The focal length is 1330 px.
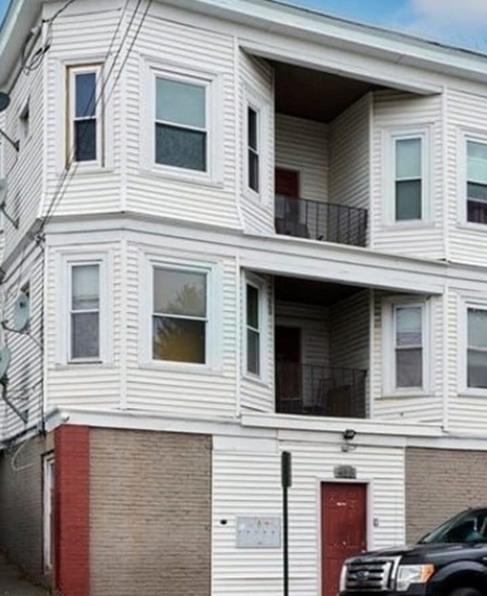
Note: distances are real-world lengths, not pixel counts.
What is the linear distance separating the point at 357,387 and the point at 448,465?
2.34 meters

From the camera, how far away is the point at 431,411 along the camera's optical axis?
24361mm

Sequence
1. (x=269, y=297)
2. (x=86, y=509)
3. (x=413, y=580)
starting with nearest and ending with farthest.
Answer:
(x=413, y=580) < (x=86, y=509) < (x=269, y=297)

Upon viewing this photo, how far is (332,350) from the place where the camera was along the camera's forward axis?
1047 inches

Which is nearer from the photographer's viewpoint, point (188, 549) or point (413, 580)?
point (413, 580)

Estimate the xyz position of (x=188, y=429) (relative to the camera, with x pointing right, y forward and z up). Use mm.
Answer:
(-867, 21106, -2071)

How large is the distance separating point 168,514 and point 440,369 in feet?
20.8

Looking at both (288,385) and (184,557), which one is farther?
(288,385)

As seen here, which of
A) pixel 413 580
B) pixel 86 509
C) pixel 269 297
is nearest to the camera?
pixel 413 580

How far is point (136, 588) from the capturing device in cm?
2038

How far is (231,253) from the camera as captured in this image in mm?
22161

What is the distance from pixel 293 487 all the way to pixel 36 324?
16.5 feet

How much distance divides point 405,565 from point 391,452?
7.69 metres

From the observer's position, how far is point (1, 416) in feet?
81.2

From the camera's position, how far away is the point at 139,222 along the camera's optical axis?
2115 cm

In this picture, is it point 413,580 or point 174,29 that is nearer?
point 413,580

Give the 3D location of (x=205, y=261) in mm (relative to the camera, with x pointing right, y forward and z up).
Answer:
(-617, 21841, 598)

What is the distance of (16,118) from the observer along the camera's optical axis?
24.2 m

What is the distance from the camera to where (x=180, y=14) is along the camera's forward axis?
21.9 m

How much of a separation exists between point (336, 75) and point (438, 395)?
241 inches

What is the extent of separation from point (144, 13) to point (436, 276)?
24.2 ft

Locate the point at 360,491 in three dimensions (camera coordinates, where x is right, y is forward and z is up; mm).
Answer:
(1997, 22976, -3305)

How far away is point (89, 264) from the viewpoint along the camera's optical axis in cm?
2128
